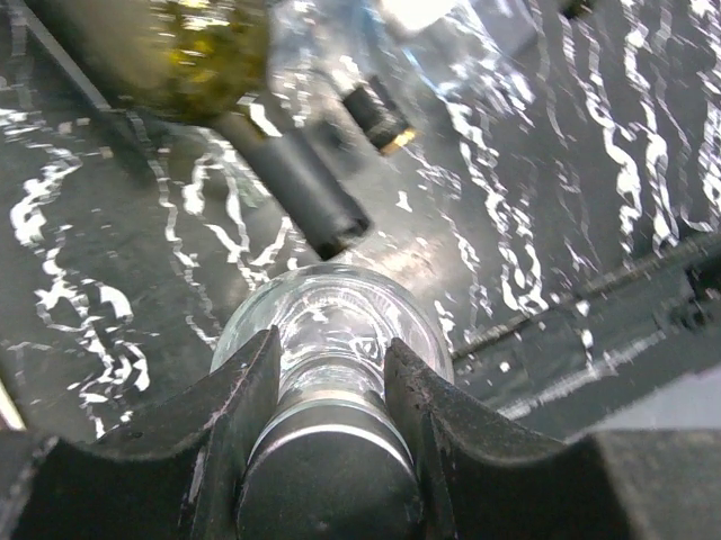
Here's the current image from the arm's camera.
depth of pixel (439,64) about 0.391 m
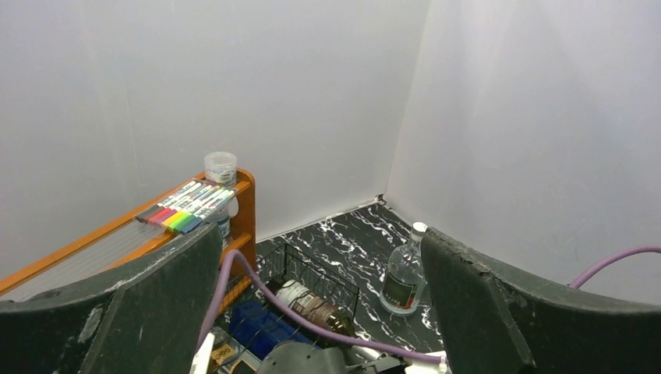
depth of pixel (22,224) about 0.634 m
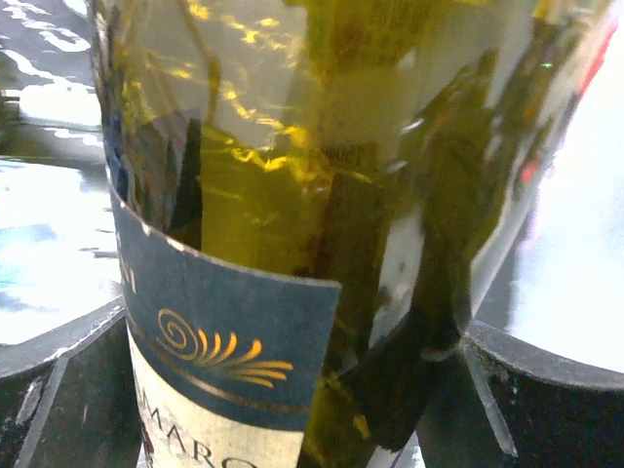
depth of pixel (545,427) about 0.064 m
